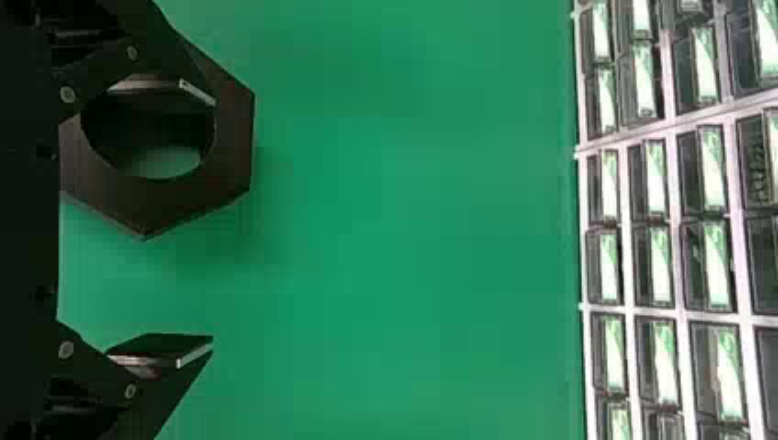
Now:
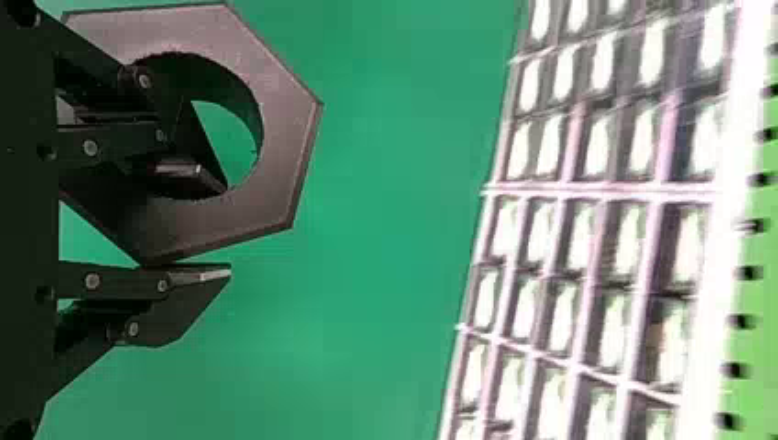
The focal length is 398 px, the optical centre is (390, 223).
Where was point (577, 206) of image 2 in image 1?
[693, 138]
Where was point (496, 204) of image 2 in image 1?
[592, 164]
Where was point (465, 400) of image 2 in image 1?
[610, 388]
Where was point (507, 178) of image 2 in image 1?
[598, 135]
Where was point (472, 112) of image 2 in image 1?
[542, 76]
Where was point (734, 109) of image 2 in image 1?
out of view
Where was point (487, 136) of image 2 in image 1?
[563, 98]
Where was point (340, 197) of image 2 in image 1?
[427, 182]
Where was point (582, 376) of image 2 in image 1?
[757, 328]
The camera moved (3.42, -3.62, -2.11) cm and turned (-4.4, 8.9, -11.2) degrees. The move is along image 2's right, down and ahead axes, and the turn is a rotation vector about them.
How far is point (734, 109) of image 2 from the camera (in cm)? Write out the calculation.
In image 1: out of view, so can't triangulate
Estimated depth ≈ 33.0 cm
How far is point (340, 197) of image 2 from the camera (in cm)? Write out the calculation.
In image 1: (427, 182)
Lens distortion: small
Corrected for the turn = (427, 182) rotated by (4.4, -8.9, 11.2) degrees = (376, 153)
Shift in y = 153 - 197 = -44 px
Pixels from centre = 153 - 223 = -70 px
Depth = (focal length * move down - pixels from centre * move ahead) / shift = (398 * (-3.62) - (-70) * (-2.11)) / (-44) = (-1440.76 - 147.7) / (-44) = -1588.46 / (-44) = 36.1 cm
